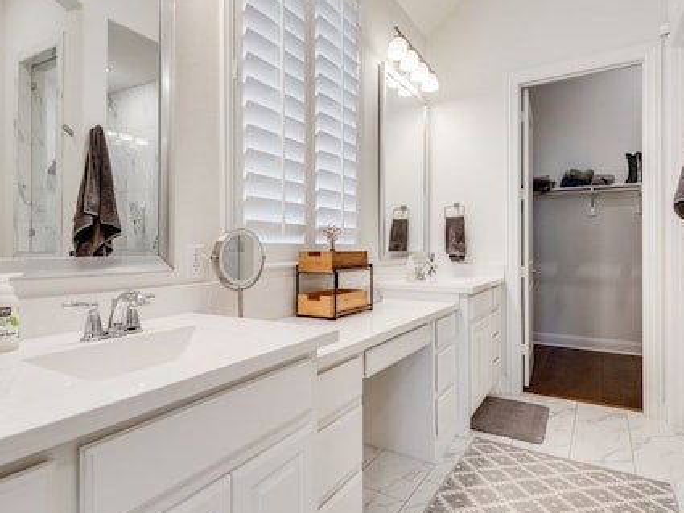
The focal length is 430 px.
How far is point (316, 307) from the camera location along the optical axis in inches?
72.1

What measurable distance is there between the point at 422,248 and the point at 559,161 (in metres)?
2.16

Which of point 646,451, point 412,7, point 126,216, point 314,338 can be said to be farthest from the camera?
point 412,7

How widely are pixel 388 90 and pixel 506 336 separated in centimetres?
192

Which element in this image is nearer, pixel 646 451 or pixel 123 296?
pixel 123 296

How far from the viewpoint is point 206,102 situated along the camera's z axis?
1.50 metres

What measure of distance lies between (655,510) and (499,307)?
144 cm

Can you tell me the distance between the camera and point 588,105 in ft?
13.3

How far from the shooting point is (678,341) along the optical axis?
8.06ft

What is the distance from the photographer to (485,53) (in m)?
3.09

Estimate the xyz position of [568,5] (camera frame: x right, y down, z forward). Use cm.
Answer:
(157, -173, 279)

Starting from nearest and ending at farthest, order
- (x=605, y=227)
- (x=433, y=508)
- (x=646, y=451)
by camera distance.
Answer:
(x=433, y=508), (x=646, y=451), (x=605, y=227)

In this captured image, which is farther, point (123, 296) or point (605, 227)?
point (605, 227)

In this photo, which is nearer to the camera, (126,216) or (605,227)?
(126,216)

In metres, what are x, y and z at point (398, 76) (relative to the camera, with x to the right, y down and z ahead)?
(0.39, -1.23, 2.83)

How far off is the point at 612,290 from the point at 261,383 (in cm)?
423

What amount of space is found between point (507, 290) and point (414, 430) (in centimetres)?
136

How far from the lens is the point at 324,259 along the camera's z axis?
183 centimetres

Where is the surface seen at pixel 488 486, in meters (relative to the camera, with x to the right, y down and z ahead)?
(0.66, 1.03, 1.94)

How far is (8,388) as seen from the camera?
2.37ft

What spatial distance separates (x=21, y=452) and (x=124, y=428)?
0.51 feet

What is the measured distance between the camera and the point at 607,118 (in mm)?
3996

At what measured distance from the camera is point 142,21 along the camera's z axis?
51.2 inches
